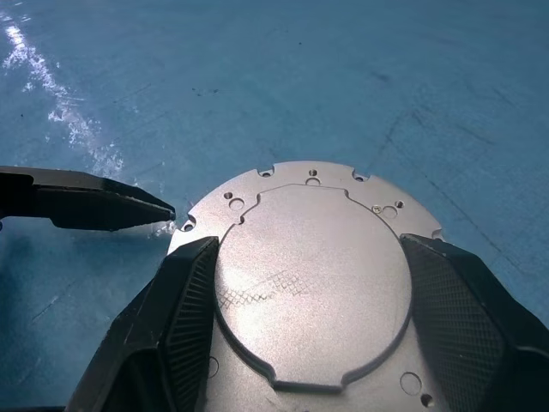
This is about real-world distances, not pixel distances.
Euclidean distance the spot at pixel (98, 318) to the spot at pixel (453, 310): 5.1 inches
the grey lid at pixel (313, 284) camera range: 3.8 inches
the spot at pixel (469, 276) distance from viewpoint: 2.9 inches
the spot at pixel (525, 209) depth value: 6.2 inches
